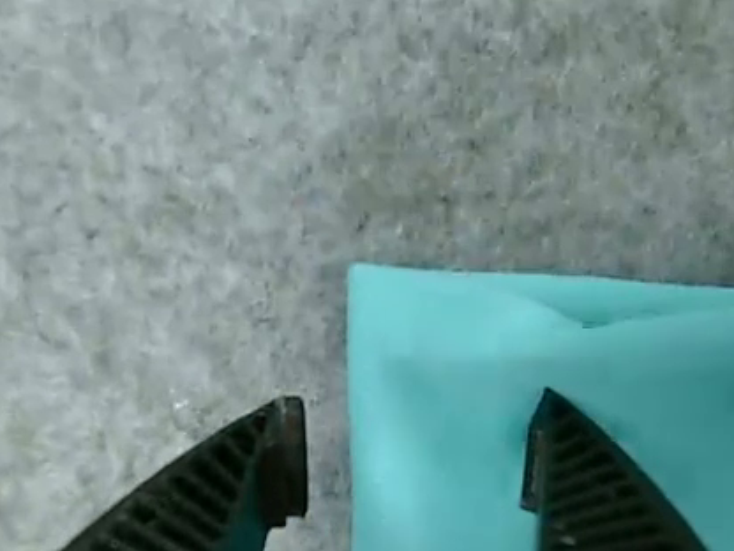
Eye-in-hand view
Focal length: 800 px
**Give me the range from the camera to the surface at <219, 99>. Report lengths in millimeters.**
about 123 mm

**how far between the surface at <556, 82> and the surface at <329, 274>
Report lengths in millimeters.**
about 46 mm

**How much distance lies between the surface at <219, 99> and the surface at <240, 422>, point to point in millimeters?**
about 49 mm

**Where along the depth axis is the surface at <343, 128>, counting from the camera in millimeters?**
about 125 mm

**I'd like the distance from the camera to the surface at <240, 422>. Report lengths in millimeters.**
about 117 mm

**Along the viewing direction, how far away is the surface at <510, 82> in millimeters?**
about 125 mm

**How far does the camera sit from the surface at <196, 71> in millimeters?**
about 122 mm

